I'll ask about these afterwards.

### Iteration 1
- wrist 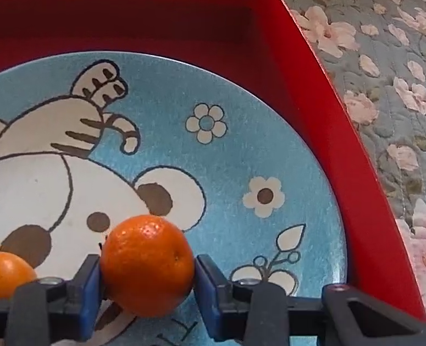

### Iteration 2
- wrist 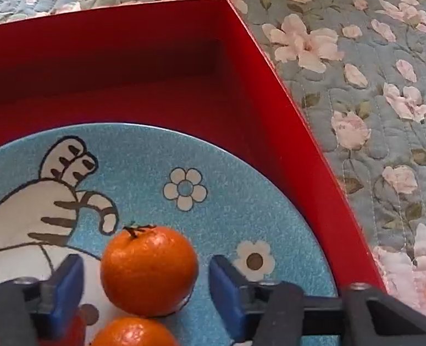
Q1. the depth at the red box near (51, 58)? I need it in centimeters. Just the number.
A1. 23.4

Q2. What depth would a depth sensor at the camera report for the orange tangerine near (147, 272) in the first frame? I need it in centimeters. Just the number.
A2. 12.4

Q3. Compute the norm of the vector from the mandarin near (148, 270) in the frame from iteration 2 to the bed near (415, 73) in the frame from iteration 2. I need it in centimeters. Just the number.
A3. 29.3

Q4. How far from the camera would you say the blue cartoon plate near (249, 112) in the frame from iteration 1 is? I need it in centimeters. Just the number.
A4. 21.3

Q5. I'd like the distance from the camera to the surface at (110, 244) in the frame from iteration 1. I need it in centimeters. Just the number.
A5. 12.9

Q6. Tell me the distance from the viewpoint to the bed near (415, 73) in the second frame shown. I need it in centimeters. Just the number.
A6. 31.7

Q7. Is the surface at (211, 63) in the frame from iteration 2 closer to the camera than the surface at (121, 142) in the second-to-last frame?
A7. No

